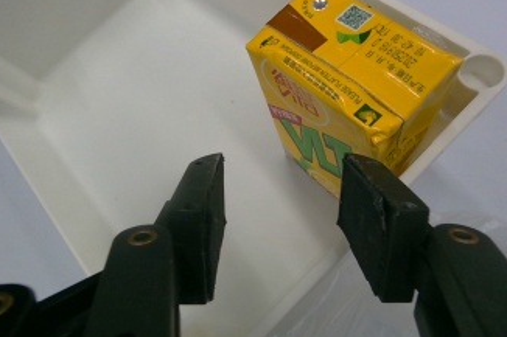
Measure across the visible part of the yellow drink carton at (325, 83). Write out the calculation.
Actual size ≈ 7.2 cm
Edges: (252, 39), (419, 139)
Apparent size = √((419 - 252)² + (139 - 39)²) = 195 px
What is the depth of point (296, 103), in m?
0.134
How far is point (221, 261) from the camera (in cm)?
21.2
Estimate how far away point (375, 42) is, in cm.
11.4
